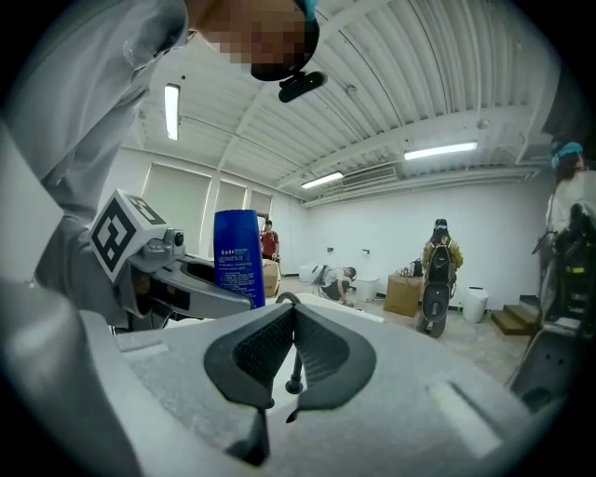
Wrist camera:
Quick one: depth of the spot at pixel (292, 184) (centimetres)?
412.3 centimetres.

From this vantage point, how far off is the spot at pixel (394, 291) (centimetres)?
205.3 centimetres.

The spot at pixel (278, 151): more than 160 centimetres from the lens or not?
Yes.

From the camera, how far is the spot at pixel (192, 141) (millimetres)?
2149 millimetres.

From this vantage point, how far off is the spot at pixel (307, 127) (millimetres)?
1912 millimetres.

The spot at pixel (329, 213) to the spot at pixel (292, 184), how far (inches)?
56.5 inches.

